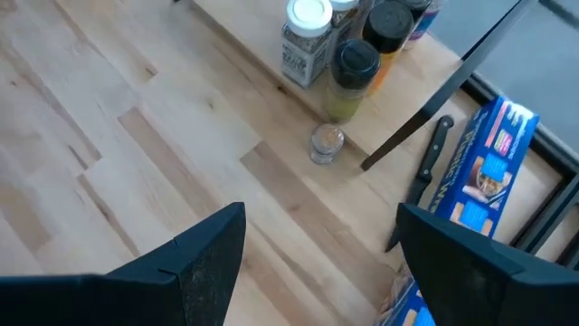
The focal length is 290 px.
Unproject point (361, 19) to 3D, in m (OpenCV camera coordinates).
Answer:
(0.078, -0.169, 0.341)

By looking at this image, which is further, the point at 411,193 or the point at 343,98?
the point at 411,193

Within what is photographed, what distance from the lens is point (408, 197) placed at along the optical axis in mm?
387

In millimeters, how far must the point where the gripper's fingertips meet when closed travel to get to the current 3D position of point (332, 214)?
279

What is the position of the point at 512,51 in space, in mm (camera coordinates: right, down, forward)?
(1053, -545, 1403)

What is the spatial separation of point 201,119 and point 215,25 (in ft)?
0.515

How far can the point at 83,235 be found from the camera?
0.362 metres

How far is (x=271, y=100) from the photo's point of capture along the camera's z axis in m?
0.421

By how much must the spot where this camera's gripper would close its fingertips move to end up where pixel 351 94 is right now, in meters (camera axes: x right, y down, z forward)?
(0.047, -0.088, 0.187)

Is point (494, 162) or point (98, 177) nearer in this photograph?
point (494, 162)

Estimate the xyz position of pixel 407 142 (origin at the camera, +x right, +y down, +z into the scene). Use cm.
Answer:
(15.9, -3.0, 41.2)

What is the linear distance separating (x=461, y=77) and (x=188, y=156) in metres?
0.327

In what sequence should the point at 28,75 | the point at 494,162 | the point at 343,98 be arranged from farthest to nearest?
the point at 28,75, the point at 494,162, the point at 343,98

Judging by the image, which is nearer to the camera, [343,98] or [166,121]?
[343,98]

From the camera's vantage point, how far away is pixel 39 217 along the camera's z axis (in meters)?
0.365

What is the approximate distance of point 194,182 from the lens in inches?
15.18

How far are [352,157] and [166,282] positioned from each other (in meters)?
0.365

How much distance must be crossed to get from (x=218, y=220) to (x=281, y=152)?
0.315 m

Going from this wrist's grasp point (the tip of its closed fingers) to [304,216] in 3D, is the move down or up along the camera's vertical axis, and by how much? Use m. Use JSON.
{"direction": "down", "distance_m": 0.050}

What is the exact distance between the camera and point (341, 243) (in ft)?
1.221

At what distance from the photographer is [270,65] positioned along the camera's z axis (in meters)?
0.386

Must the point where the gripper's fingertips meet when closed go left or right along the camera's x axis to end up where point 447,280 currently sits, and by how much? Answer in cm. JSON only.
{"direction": "right", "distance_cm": 2.9}

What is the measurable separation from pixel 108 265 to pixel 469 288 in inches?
15.90

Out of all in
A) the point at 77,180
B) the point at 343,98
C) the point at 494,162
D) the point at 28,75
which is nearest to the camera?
the point at 343,98

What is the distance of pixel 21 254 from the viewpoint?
35.3 centimetres

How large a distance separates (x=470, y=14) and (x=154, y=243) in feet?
5.676

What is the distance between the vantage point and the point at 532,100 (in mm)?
1333
